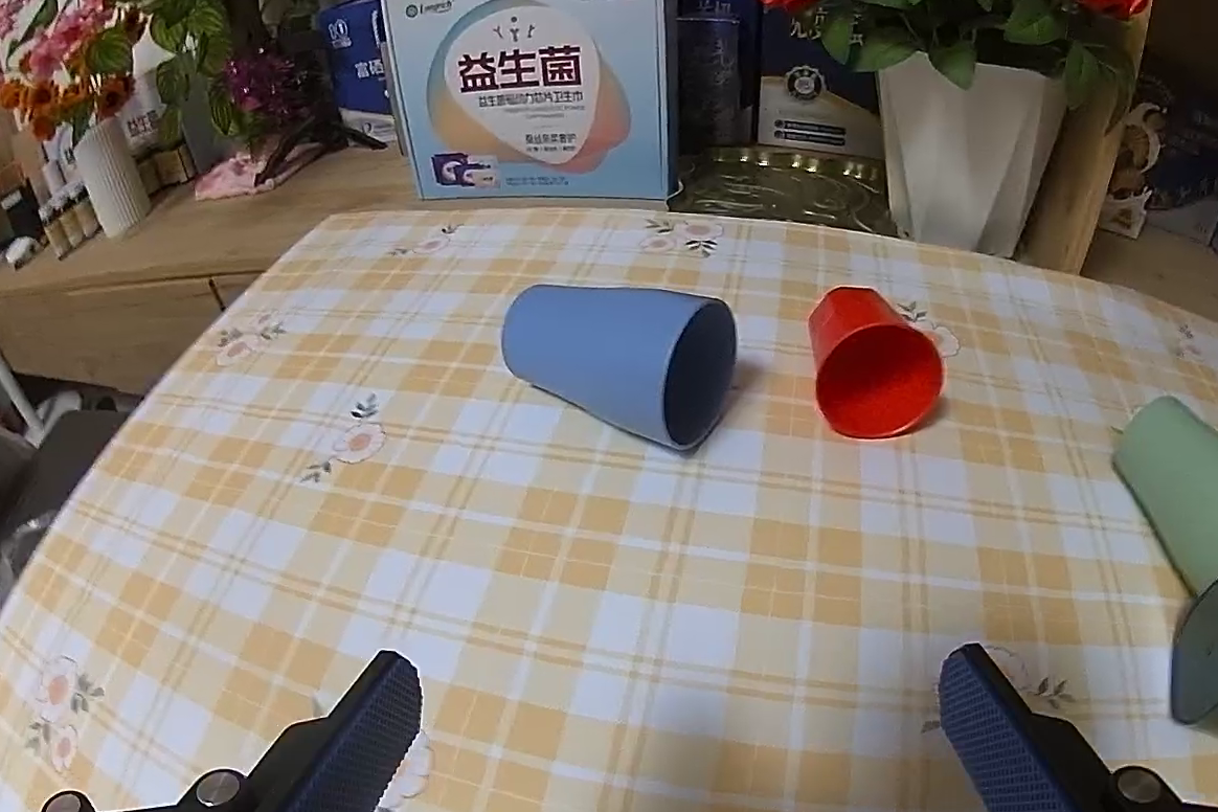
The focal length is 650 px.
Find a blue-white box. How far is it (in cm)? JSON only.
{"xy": [532, 76], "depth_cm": 50.3}
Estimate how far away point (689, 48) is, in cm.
56.6
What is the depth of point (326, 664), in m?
0.235
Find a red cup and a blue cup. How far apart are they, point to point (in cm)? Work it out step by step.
Red cup: at (875, 364), depth ≈ 33.6 cm
Blue cup: at (641, 359), depth ≈ 27.2 cm
Offset in the image plane ≈ 12.3 cm
Depth offset = 33.6 - 27.2 = 6.4 cm
Straight-line distance = √(offset in the image plane² + depth offset²) = √(12.3² + 6.4²) = 13.9 cm
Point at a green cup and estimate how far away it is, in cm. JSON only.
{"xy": [1217, 515], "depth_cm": 22.1}
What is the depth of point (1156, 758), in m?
0.197
